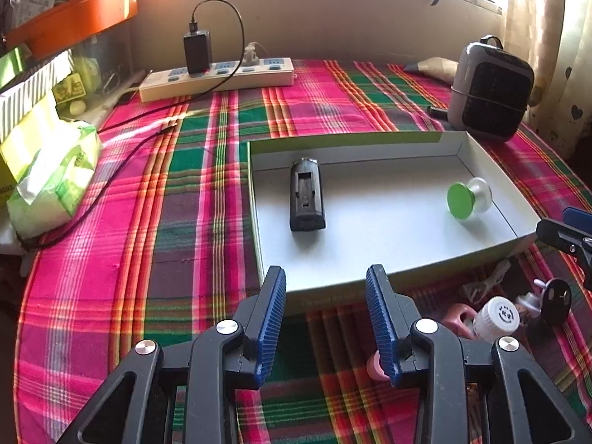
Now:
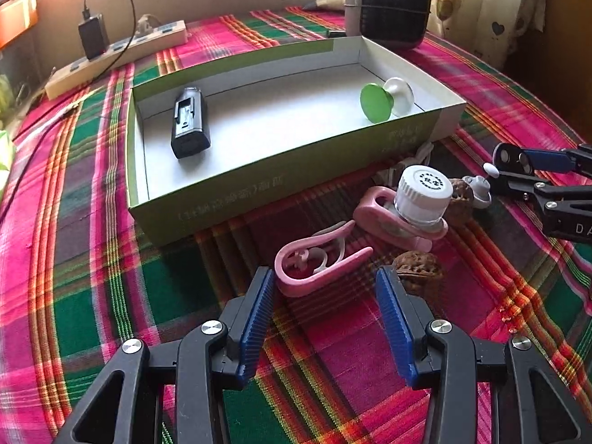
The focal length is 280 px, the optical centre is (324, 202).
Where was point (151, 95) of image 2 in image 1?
[266, 152]
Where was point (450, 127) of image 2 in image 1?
[526, 245]
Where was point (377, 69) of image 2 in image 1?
[473, 168]
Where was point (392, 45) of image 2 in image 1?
[488, 138]
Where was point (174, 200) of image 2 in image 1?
[303, 293]
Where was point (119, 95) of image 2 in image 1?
[224, 129]
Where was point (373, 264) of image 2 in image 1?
hidden
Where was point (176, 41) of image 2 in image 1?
[283, 82]
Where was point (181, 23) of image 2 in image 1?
[288, 62]
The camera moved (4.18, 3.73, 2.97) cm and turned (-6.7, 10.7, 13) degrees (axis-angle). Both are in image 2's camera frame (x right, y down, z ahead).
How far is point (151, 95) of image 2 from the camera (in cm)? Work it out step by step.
In image 1: (266, 152)
Lens distortion: too large to triangulate
Estimated depth ≈ 19.2 cm
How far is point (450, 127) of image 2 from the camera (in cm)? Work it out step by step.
In image 1: (526, 245)
Lens distortion: too large to triangulate
Estimated depth ≈ 20.5 cm
